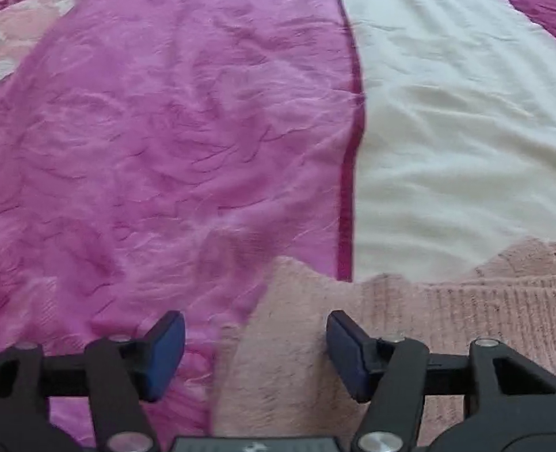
- What's the straight distance from the spot at pixel (x=415, y=253) over to the striped bedspread at (x=133, y=120)? Round it.
- Roughly 8 in
- How far into the scene is the spot at pixel (x=404, y=135), counting from the camera? Round it.
- Roughly 11 in
- Answer this for the image: the pale pink knitted sweater at (x=507, y=322) closer to the camera than the spot at pixel (x=421, y=206)?
- Yes
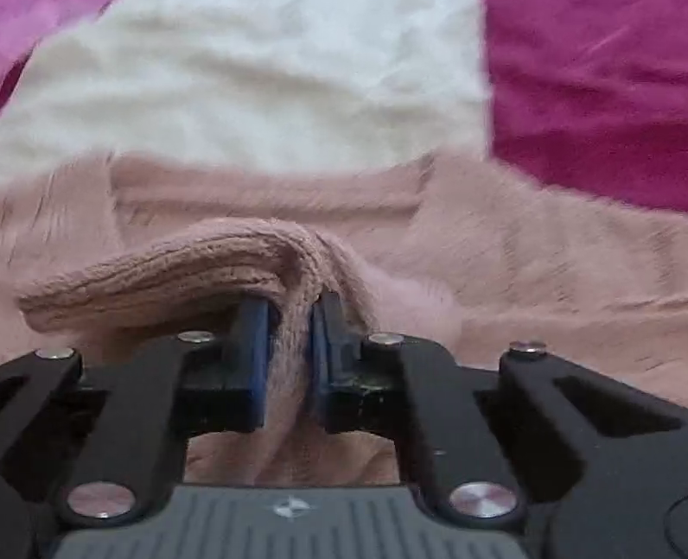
- What's the straight distance from the spot at pixel (x=544, y=174) over to the spot at pixel (x=670, y=177)? Round it.
- Roughly 2 in
- How far into the scene is the spot at pixel (x=579, y=349), counting from the camera? Round it.
- Roughly 8 in
- Answer this for the image: the spot at pixel (x=261, y=95) closer to the camera than the spot at pixel (x=576, y=250)?
- No
